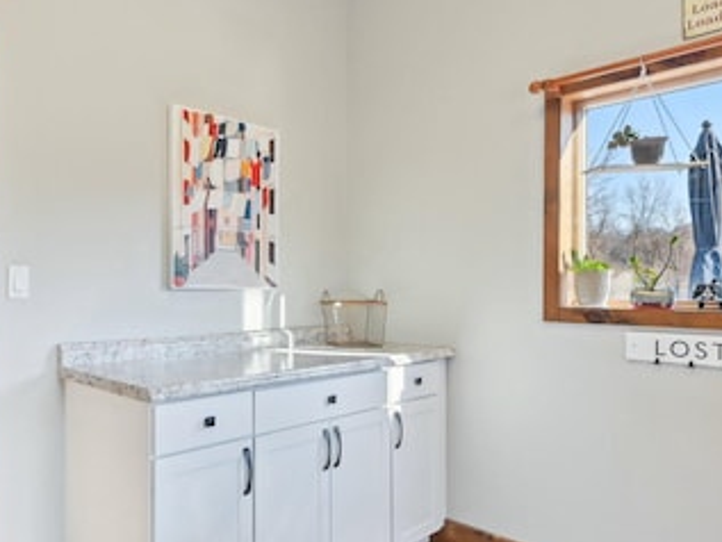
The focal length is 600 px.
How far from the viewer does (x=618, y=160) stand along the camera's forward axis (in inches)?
101

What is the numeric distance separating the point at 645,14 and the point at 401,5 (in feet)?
3.63

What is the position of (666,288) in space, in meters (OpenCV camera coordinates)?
(1.07, 0.07, 2.48)

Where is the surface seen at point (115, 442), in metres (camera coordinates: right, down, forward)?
(-0.76, 0.53, 1.71)

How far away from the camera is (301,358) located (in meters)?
2.32

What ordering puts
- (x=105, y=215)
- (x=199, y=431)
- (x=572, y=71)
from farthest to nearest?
1. (x=572, y=71)
2. (x=105, y=215)
3. (x=199, y=431)

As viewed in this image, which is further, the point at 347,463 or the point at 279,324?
the point at 279,324

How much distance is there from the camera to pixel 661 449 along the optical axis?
2367 mm

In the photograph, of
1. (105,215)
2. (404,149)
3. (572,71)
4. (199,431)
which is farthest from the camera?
(404,149)

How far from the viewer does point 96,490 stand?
1787 mm

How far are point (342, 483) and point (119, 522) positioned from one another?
2.75 feet

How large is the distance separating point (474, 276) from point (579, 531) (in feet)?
3.57

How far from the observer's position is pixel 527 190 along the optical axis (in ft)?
8.75

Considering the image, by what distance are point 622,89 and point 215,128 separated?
5.22 feet

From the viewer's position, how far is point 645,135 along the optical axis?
2.53m

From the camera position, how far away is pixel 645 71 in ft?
7.99

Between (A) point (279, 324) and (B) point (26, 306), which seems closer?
(B) point (26, 306)

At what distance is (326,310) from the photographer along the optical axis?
2.98 meters

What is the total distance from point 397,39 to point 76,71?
1638 millimetres

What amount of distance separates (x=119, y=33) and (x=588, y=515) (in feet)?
8.49

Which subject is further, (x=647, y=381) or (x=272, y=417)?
(x=647, y=381)

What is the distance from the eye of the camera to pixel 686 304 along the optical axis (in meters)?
2.41

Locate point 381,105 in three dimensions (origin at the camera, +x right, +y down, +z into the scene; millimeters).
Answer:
(66, -827, 3154)
